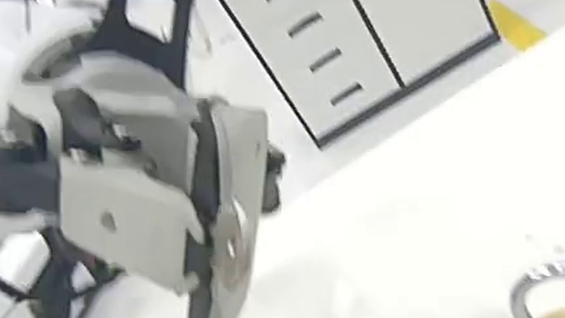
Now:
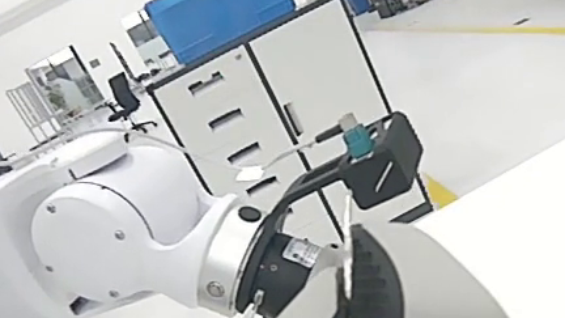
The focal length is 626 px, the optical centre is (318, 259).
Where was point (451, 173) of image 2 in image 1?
out of view
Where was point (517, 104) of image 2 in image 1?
out of view
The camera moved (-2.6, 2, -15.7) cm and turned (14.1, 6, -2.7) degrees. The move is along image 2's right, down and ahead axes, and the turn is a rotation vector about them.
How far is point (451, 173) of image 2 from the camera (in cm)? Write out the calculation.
In image 1: out of view, so can't triangulate
Estimated depth ≈ 286.0 cm
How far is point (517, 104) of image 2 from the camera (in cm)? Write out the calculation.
In image 1: out of view, so can't triangulate
Estimated depth ≈ 323.5 cm
